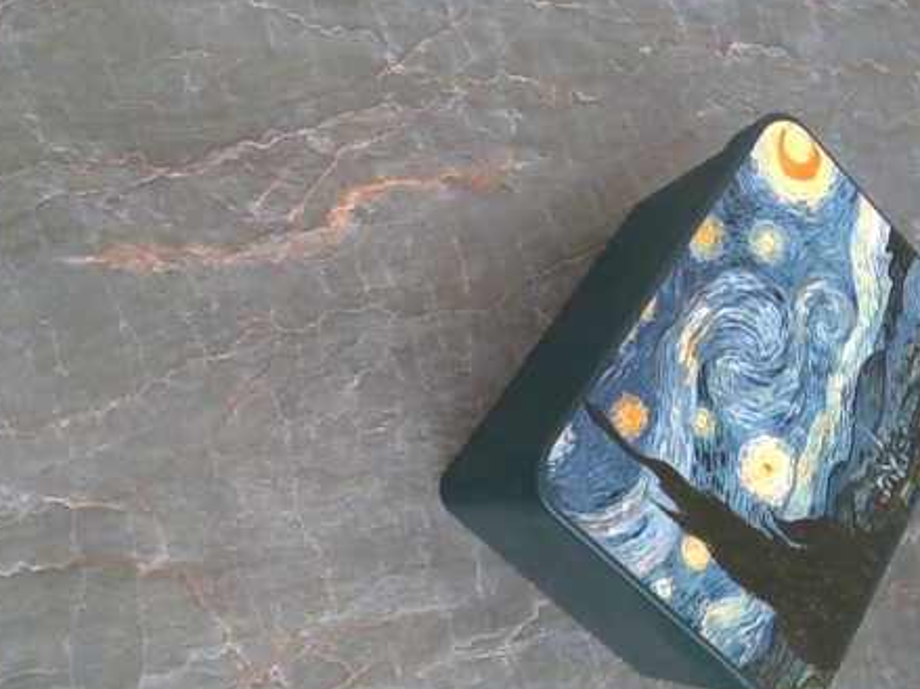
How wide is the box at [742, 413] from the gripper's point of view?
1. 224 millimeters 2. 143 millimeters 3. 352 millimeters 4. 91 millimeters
2
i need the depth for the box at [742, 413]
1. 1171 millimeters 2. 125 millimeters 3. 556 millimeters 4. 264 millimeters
4
